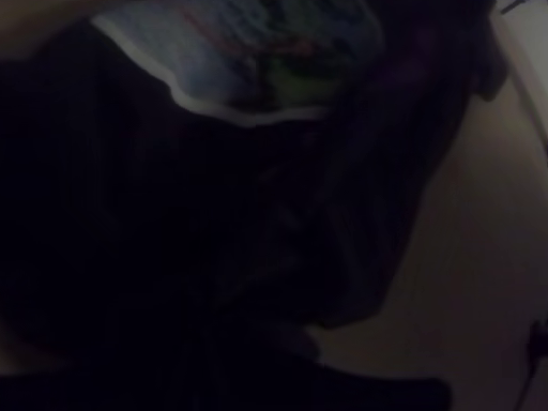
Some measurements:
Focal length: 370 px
How far into the scene is pixel (19, 39), counting from the camera? Roughly is fine.

15 centimeters

camera to pixel (409, 32) distance pls
Roughly is fine.

28 centimeters

Camera distance of pixel (340, 5)? Roughly is fine.

25 centimeters

Can you tell how far pixel (180, 79) is from the camera? Roughly is fine.

16 centimeters

So how far away from us is pixel (500, 146) in this picture? Roughly is fine.

38 centimeters

Checking: how far is pixel (126, 25) from my camera right now? Roughly is fine.

14 centimeters

Guess how far pixel (420, 315) is from the lens. Roughly is fine.

24 centimeters

